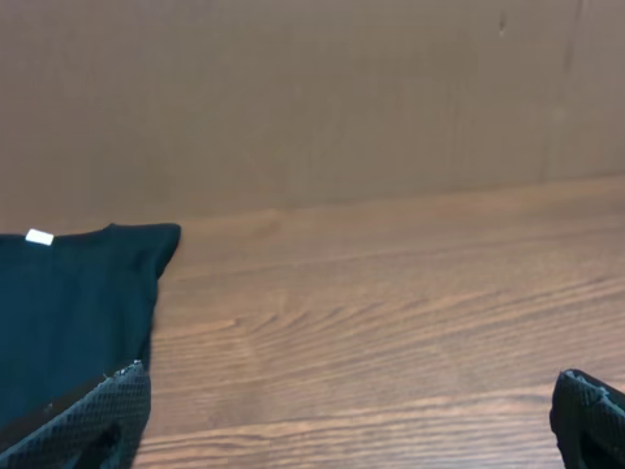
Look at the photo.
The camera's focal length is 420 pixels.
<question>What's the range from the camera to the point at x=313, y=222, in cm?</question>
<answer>58 centimetres, roughly.</answer>
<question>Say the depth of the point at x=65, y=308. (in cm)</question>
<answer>40 centimetres or so.</answer>
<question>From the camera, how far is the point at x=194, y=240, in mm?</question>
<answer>About 568 millimetres from the camera.</answer>
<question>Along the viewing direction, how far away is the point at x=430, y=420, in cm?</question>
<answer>28 centimetres from the camera.</answer>
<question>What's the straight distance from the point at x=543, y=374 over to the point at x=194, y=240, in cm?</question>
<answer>Roughly 43 centimetres in a straight line.</answer>
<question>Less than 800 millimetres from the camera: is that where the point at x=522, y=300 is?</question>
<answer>Yes.</answer>
